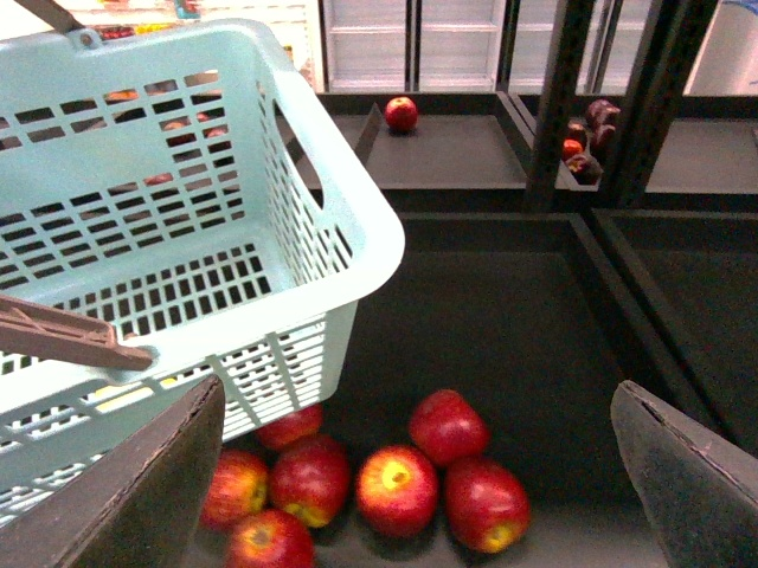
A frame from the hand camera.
Question: If you want to line up with the basket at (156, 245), is it a left or a right move? Reply in plain English.
Answer: Left, judging by the image.

Question: Estimate depth: the basket. I need it in cm. Round it. Reply in plain English.
Answer: About 45 centimetres from the camera.

